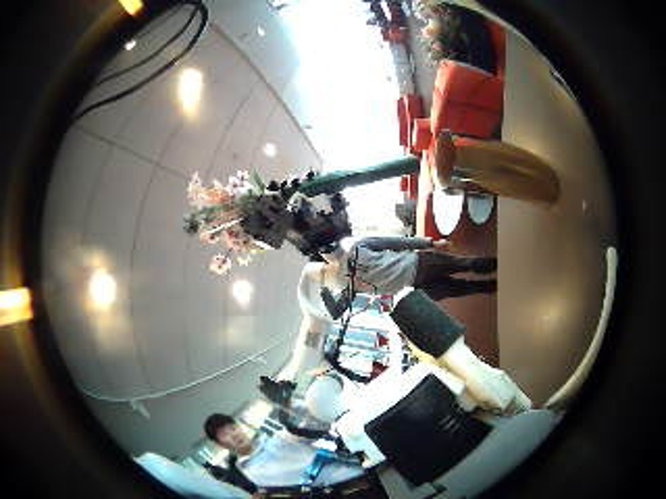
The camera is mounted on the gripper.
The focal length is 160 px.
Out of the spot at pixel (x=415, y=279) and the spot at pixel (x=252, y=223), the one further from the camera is the spot at pixel (x=415, y=279).
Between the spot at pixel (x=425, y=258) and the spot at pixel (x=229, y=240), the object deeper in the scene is the spot at pixel (x=425, y=258).
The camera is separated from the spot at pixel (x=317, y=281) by 47.2 cm.
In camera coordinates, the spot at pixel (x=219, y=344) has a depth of 151.0 cm.
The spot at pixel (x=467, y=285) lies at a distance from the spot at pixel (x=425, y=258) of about 39.7 cm.
